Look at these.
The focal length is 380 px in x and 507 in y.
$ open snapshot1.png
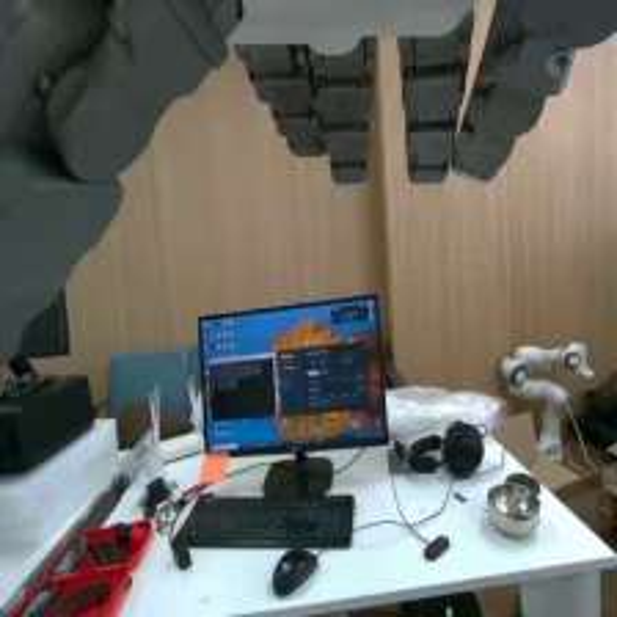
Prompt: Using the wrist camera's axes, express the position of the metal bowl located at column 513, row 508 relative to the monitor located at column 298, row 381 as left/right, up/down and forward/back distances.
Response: Right 49.2 centimeters, then down 17.6 centimeters, then back 27.1 centimeters.

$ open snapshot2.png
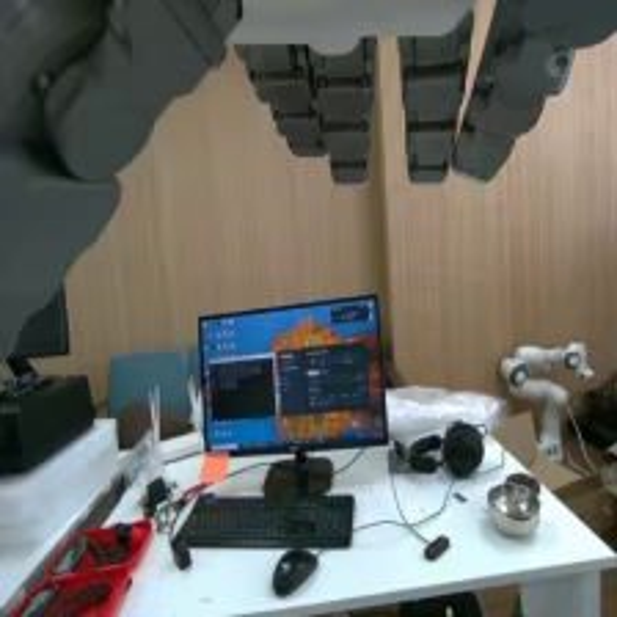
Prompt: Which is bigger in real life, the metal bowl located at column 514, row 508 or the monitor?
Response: The monitor.

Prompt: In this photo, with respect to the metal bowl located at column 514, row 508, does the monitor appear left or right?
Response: Left.

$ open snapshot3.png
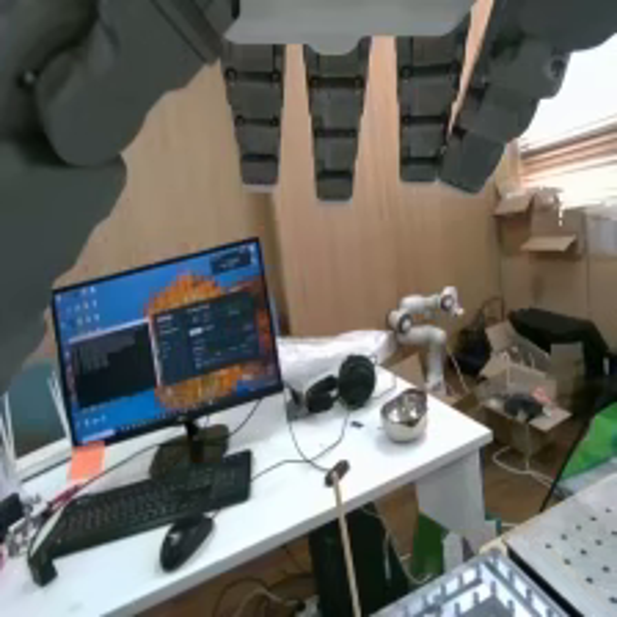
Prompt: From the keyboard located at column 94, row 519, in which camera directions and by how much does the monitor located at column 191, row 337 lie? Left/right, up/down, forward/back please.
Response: Right 15.5 centimeters, then up 29.0 centimeters, then forward 18.2 centimeters.

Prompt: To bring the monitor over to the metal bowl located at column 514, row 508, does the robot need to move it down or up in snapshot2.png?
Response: Down.

